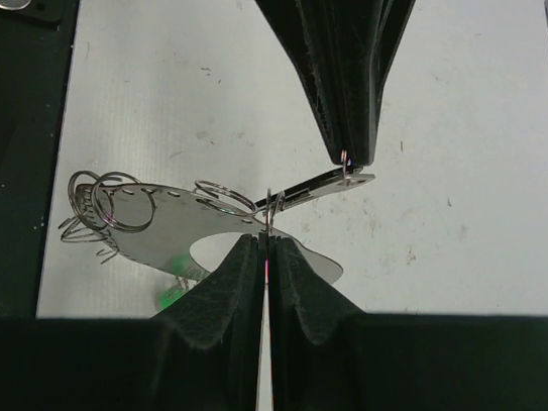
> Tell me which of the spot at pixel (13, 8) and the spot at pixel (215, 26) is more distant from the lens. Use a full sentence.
Of the pair the spot at pixel (13, 8) and the spot at pixel (215, 26), the one farther out is the spot at pixel (215, 26).
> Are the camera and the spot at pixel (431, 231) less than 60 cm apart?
yes
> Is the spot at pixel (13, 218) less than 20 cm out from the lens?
no
